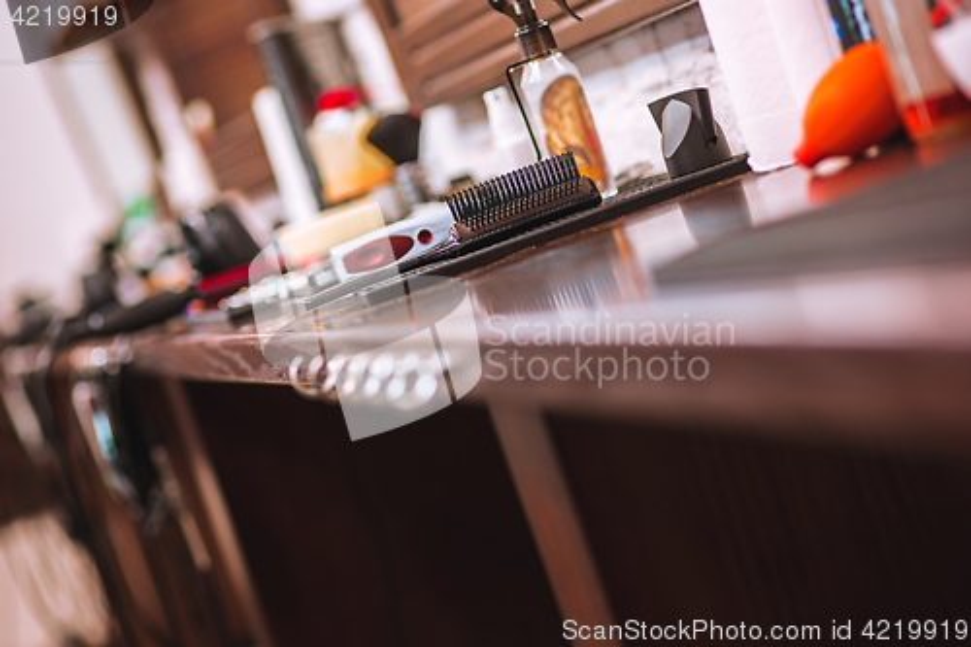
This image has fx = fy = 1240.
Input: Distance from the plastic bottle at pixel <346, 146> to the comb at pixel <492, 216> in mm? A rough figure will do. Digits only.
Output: 780
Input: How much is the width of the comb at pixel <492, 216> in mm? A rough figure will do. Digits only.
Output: 37
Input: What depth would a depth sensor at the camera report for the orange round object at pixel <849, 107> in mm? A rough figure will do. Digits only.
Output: 586
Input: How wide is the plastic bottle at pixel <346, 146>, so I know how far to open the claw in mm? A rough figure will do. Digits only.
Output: 65
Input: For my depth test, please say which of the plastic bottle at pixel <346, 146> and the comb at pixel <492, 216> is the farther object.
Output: plastic bottle
